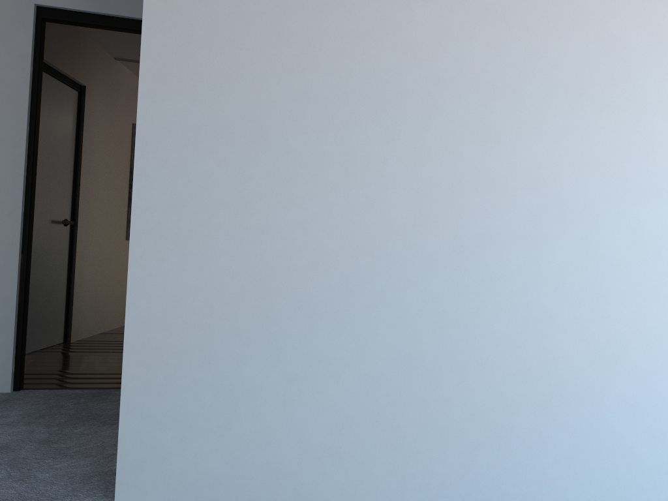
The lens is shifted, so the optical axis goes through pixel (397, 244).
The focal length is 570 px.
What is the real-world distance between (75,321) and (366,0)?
159 inches

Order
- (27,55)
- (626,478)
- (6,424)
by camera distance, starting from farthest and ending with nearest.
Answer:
(27,55), (6,424), (626,478)

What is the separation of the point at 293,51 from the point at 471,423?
4.48 feet

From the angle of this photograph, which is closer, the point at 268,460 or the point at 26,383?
the point at 268,460

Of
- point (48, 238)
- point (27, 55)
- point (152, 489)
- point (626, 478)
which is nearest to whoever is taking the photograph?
point (152, 489)

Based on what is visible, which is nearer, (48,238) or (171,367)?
(171,367)

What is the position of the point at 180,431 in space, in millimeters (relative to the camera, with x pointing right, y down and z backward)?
(-695, 598, -1837)

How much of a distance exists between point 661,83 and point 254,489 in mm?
1942

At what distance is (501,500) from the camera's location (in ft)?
6.32

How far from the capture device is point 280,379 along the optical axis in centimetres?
187

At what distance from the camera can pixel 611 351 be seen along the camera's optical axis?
1968mm

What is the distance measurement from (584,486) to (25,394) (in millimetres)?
2819

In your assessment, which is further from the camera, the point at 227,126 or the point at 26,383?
the point at 26,383

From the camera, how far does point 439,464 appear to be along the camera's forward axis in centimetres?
191

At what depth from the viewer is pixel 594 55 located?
6.49 ft

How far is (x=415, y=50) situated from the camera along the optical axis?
192 centimetres

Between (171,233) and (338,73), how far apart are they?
756mm

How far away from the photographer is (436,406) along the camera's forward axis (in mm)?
1911

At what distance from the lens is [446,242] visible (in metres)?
1.92

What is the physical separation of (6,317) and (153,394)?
1788 mm

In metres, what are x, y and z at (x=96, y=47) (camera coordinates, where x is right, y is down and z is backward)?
(-2.53, -1.67, -4.85)

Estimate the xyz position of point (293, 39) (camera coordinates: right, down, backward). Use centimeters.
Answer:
(-34, -68, -189)

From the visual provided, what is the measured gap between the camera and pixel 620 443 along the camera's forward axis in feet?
6.45
